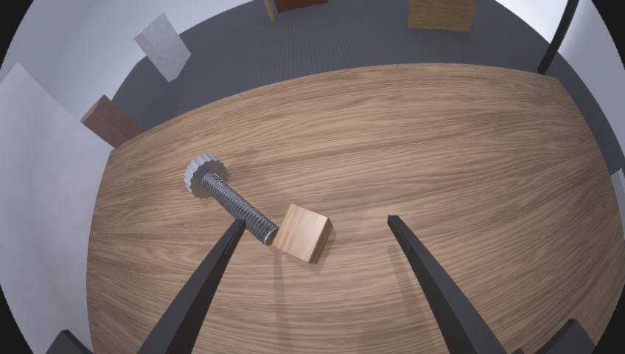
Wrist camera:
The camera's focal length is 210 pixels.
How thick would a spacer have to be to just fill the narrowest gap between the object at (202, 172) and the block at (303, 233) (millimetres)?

5 millimeters

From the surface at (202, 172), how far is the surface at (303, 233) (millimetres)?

121 millimeters

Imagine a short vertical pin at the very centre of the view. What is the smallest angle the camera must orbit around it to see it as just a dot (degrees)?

27 deg

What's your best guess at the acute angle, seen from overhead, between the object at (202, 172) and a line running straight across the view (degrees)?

36 deg

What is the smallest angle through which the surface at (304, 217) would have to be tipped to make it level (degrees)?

0 deg

